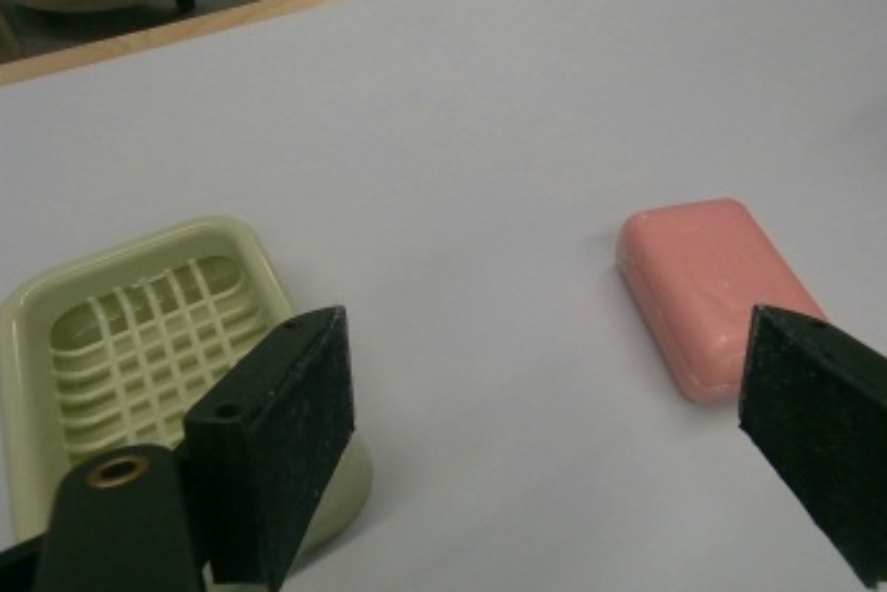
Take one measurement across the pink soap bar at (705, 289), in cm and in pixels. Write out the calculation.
Physical span ≈ 5.7 cm
Edge pixels: (650, 330), (770, 243)
Apparent span = sqrt((770 - 650)^2 + (330 - 243)^2) = 148 px
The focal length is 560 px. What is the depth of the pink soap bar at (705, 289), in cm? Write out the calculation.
Depth = focal length * physical span / apparent span = 560 * 5.7 / 148 = 21.6 cm
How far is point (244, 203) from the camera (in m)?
0.257
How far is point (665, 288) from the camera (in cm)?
20.2
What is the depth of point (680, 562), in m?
0.168
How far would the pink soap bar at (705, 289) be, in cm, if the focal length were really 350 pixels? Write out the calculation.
Depth = focal length * physical span / apparent span = 350 * 5.7 / 148 = 13.5 cm
